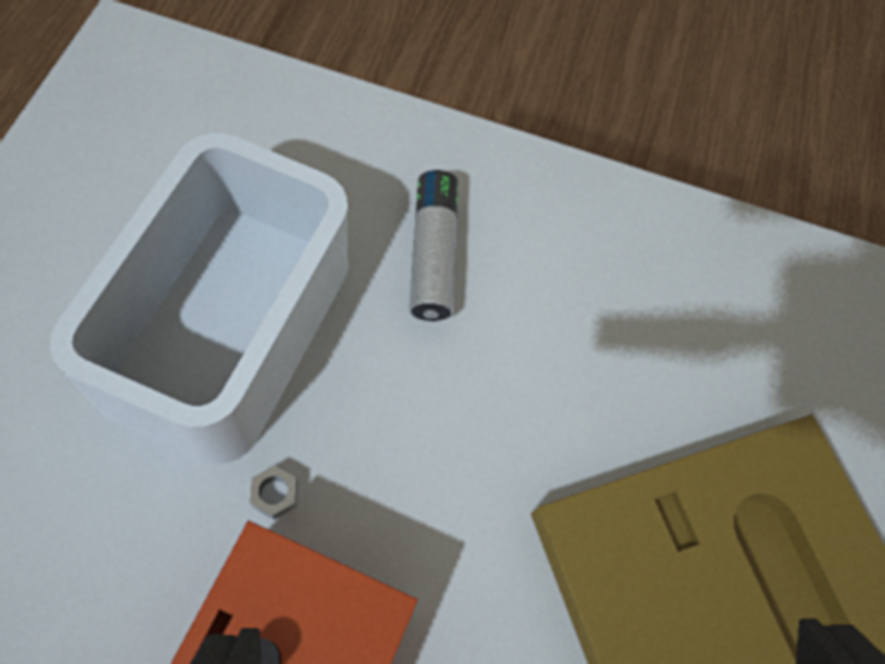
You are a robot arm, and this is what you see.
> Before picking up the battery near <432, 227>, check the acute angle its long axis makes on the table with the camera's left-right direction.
88°
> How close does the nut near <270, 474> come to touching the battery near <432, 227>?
8.1 cm
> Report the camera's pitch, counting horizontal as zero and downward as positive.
65°
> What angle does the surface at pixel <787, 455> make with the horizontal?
0°
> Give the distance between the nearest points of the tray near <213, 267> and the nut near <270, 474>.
1.1 cm
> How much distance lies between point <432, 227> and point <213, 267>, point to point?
9.3 cm
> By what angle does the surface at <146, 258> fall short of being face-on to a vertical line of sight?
90°
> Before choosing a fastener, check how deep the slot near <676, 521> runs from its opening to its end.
0.5 cm
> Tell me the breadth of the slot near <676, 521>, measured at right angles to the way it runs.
0.9 cm
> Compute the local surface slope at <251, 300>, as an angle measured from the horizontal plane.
0°
